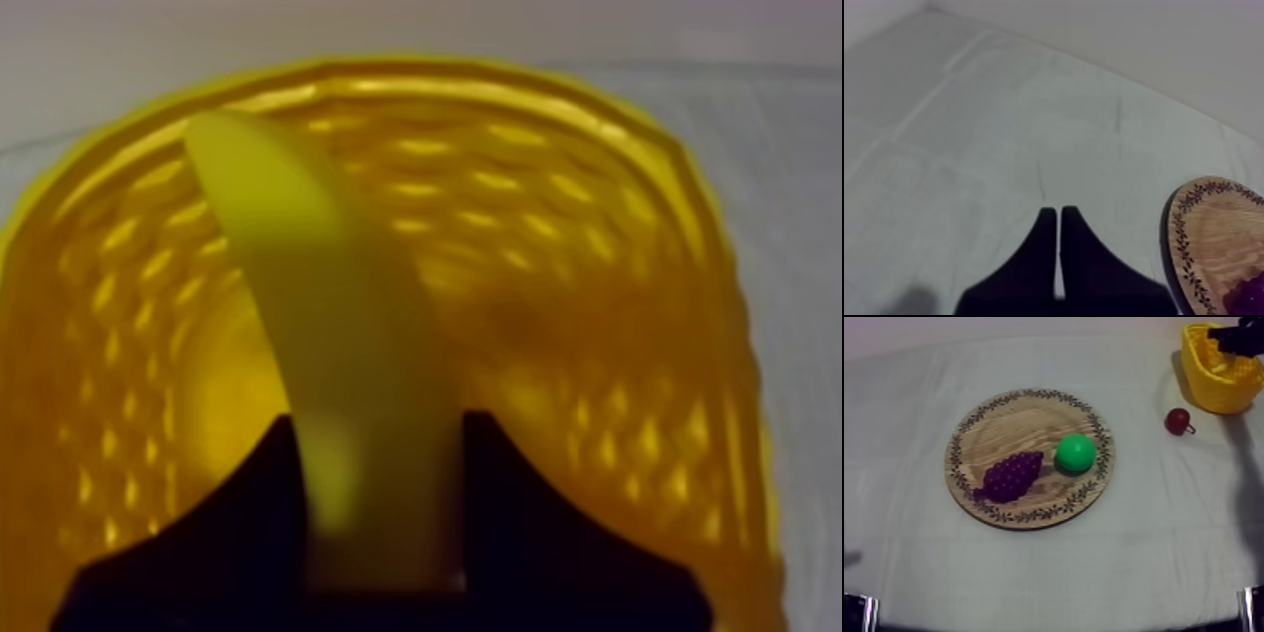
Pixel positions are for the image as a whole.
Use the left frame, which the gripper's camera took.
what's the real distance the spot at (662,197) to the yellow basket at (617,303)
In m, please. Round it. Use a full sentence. Measured in 3D, the distance from the spot at (662,197) to the yellow basket at (617,303) is 0.04 m.
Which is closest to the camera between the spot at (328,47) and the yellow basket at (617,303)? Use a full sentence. Depth-wise, of the spot at (328,47) and the yellow basket at (617,303), the nearer is the yellow basket at (617,303).
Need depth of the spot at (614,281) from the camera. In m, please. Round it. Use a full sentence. The camera's distance to the spot at (614,281) comes out to 0.19 m.
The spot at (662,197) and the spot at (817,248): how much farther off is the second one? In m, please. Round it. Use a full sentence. The spot at (817,248) is farther from the camera than the spot at (662,197) by 0.09 m.
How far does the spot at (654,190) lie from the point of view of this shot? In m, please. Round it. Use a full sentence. The spot at (654,190) is at a depth of 0.17 m.
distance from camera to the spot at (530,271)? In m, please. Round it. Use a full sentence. The scene depth at the spot at (530,271) is 0.21 m.
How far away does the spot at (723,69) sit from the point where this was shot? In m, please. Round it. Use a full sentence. Relative to the camera, the spot at (723,69) sits at a depth of 0.28 m.
